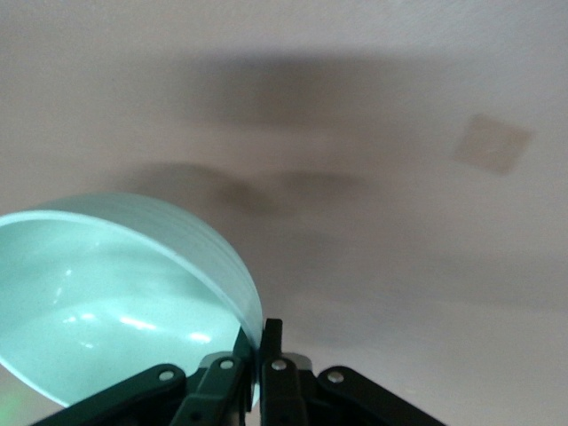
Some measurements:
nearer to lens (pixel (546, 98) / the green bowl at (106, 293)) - pixel (546, 98)
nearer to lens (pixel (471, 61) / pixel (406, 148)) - pixel (471, 61)
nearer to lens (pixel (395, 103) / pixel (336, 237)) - pixel (395, 103)
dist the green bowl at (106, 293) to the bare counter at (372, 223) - 0.151 metres
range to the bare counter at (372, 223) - 0.199 metres
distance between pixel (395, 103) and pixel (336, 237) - 0.083 metres
